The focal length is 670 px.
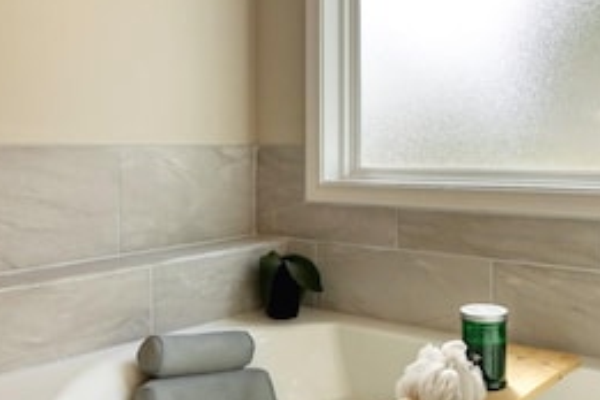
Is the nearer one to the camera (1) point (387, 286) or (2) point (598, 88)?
(2) point (598, 88)

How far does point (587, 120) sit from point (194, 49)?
3.85ft

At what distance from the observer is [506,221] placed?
166 cm

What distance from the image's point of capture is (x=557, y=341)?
1.58 meters

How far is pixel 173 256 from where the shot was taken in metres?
1.92

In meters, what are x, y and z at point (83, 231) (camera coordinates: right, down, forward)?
(-0.55, 0.07, 1.86)

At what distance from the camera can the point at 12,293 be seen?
5.10ft

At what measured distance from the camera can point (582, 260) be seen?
1529mm

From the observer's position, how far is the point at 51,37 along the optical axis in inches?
69.6

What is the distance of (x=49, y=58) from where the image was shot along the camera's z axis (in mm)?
1766

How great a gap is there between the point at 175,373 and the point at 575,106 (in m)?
1.15

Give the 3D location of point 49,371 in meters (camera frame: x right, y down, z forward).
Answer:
(-0.53, 0.36, 1.56)

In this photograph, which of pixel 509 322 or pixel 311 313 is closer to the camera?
pixel 509 322

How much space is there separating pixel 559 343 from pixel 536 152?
0.49 m

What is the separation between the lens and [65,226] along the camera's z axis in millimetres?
1826

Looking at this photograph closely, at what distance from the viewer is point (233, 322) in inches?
76.6

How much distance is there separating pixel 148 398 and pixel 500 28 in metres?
1.27

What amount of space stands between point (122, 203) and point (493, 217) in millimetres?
1014

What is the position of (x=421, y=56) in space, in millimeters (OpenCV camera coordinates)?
(371, -434, 1946)

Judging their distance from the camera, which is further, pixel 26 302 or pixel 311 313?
pixel 311 313

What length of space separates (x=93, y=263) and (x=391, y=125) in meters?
0.92
